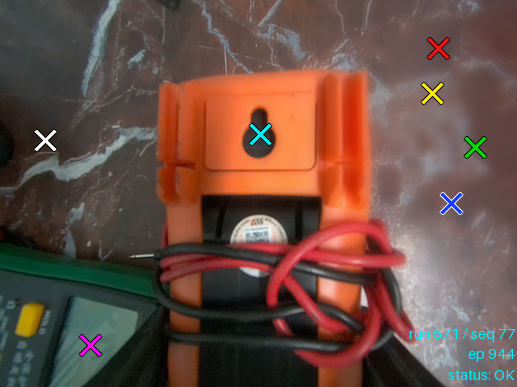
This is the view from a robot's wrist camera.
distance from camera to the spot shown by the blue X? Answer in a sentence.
I'd say 12cm.
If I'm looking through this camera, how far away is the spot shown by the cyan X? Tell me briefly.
Close to 7cm.
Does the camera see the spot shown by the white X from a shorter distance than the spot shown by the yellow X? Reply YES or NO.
NO
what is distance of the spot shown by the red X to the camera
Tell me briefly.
Depth: 13cm.
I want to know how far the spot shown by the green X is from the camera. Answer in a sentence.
The depth is 12cm.
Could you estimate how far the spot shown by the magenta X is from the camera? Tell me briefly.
Roughly 10cm.
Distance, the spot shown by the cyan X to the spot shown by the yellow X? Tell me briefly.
Best guess: 12cm.
